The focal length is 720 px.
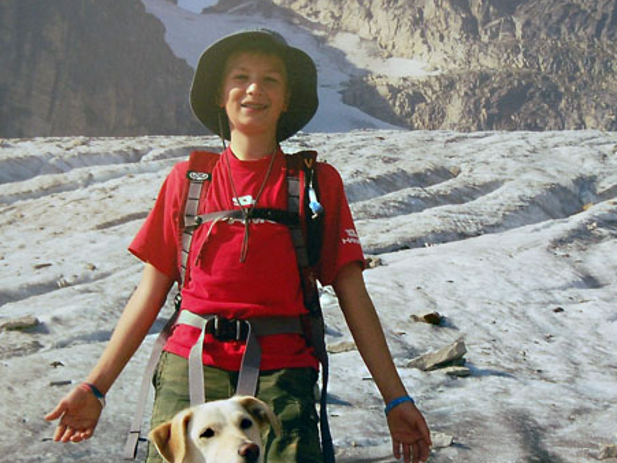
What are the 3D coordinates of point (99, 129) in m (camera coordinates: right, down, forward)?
(-22.77, -11.08, 77.89)

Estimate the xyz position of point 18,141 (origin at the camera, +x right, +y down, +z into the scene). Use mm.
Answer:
(-10713, -3309, 26448)

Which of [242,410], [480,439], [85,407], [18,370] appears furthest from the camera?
[18,370]

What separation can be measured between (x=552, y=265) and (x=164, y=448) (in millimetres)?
11212

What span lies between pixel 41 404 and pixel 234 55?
4.16 meters

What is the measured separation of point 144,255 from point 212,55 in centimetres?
88

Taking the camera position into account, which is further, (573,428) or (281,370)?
(573,428)

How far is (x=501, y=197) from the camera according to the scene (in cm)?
1937

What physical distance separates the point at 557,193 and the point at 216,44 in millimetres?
19491

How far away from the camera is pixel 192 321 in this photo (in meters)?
2.57

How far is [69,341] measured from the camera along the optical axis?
8340 millimetres

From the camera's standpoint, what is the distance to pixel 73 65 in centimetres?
7598

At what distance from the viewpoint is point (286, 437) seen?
7.74ft

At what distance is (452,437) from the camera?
555cm

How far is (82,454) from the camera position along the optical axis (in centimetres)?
497

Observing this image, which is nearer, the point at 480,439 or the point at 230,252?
the point at 230,252

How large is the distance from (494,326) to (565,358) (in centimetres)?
117

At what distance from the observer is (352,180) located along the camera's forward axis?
1985cm

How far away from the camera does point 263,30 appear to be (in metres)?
2.90

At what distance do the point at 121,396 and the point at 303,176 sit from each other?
13.4 feet

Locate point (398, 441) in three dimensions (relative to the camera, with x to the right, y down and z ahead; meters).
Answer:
(0.34, 0.80, 2.71)

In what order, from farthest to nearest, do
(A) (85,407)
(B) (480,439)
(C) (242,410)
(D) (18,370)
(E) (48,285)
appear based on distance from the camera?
(E) (48,285) > (D) (18,370) > (B) (480,439) > (A) (85,407) > (C) (242,410)
